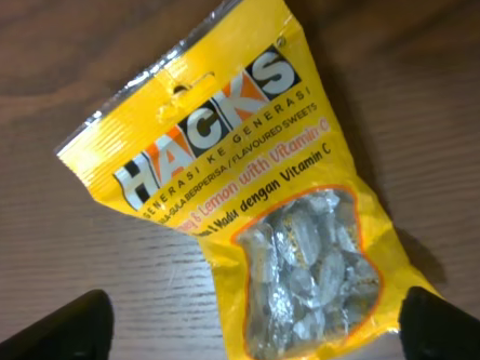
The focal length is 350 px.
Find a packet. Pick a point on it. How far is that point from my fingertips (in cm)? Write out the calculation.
Where the fingertips would meet: at (253, 315), depth: about 9.5 cm
Packet: at (210, 154), depth: about 14.5 cm
Ahead = object depth - fingertip depth = 14.5 - 9.5 = 5.0 cm
Right of the fingertips: about -1.8 cm
Down from the fingertips: about -4.8 cm
Distance = sqrt(ahead^2 + right^2 + down^2) = sqrt(5.0^2 + (-1.8)^2 + (-4.8)^2) = 7.2 cm
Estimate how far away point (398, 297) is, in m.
0.145
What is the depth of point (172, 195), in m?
0.149
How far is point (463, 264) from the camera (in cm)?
16.5
